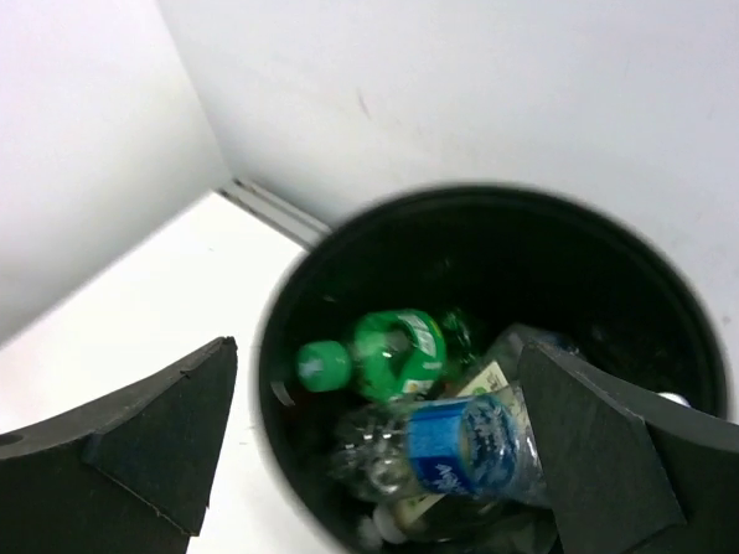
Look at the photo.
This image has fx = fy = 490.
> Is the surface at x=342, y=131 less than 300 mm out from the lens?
no
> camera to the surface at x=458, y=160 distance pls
474 mm
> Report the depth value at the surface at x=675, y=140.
317 mm
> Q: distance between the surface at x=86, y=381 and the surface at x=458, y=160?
505 mm
